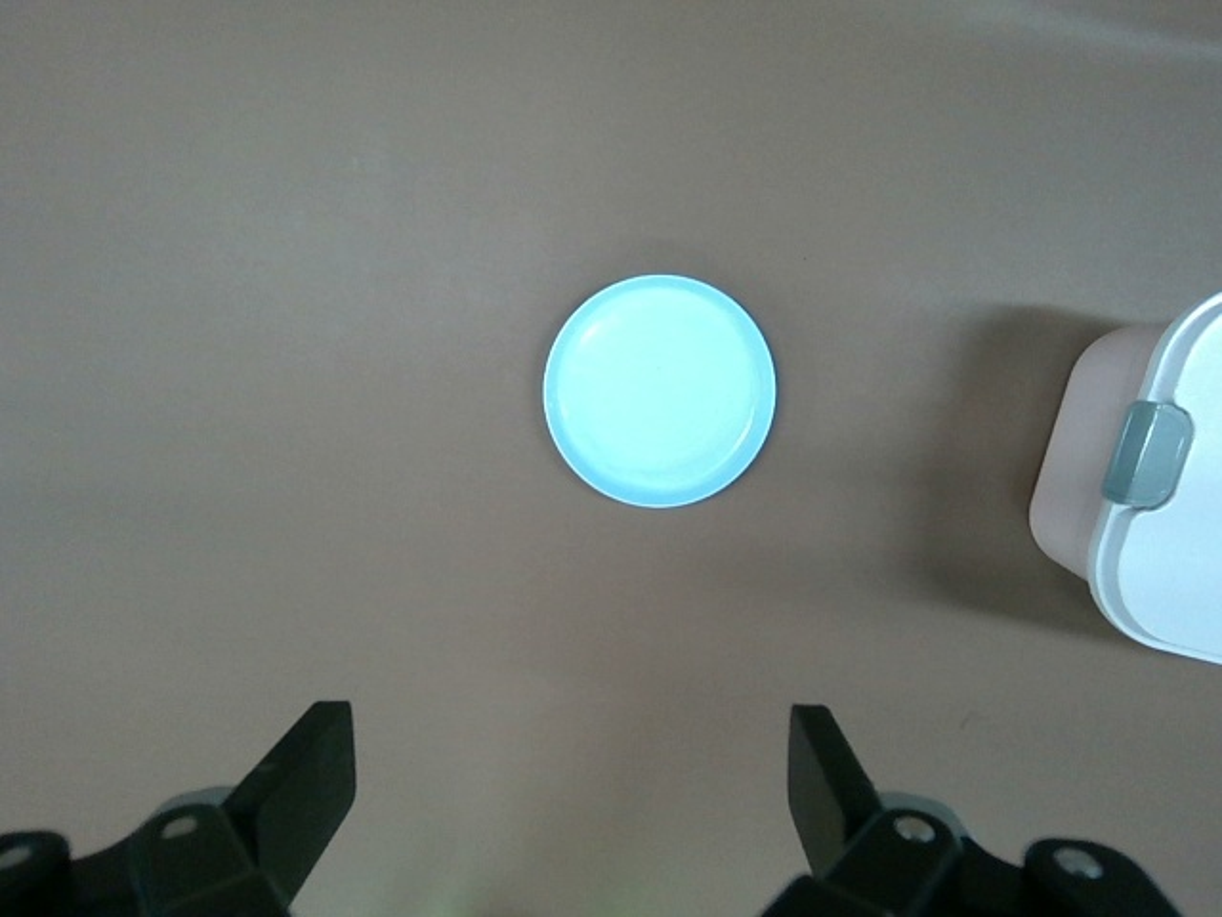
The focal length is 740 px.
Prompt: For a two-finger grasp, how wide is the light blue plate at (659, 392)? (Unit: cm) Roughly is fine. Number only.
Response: 19

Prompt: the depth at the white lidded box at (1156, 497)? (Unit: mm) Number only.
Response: 457

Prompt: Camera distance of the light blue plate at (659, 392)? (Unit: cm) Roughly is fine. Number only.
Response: 60

